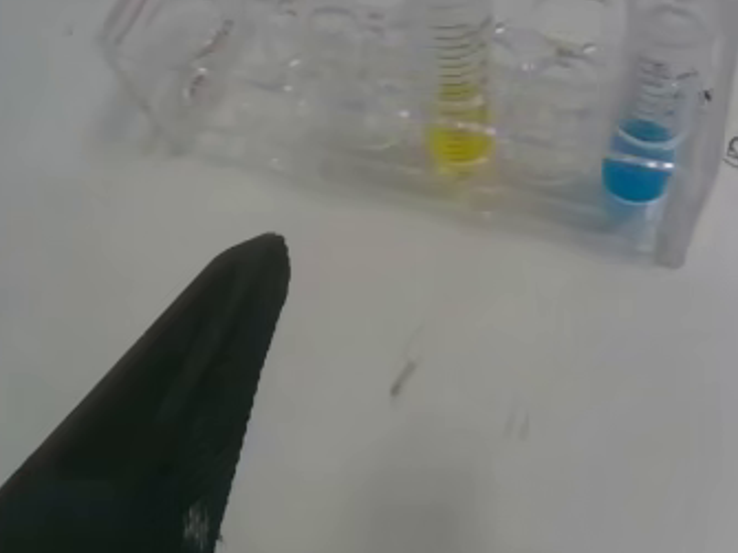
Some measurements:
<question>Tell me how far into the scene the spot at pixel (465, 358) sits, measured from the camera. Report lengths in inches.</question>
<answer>11.4</answer>
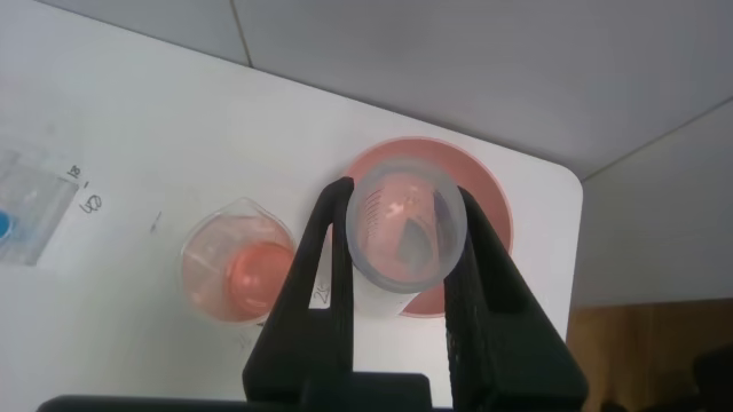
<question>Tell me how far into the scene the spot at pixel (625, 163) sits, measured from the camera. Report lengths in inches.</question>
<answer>14.7</answer>
